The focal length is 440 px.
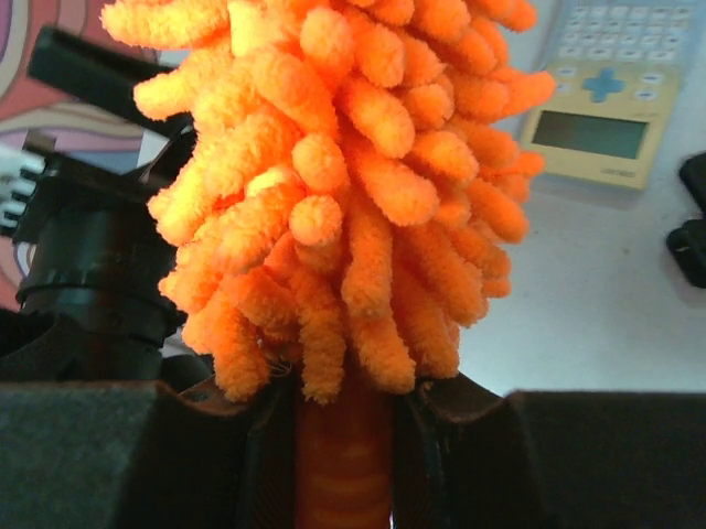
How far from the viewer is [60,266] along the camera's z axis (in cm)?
17.3

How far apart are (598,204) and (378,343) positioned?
24.7 centimetres

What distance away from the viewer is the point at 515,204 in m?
0.102

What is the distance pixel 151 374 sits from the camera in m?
0.181

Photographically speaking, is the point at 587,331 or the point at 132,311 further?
the point at 587,331

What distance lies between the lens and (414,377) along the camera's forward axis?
8.5cm

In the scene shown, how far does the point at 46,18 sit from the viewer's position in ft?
1.446

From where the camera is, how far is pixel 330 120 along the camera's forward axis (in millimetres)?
79

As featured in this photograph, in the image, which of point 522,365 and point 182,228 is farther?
point 522,365

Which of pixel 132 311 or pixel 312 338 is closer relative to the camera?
pixel 312 338

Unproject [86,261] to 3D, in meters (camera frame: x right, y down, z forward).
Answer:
(-0.106, -0.003, 0.173)

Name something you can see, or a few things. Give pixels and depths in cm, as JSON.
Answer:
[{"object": "calculator", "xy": [601, 82], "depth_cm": 26.4}]

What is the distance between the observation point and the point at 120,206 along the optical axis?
0.600 ft

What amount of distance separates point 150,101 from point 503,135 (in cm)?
7.7

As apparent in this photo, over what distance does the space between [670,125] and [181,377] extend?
32.2cm

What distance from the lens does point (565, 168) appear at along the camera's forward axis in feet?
0.882

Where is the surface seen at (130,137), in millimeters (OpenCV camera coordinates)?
(-272, -163, 534)
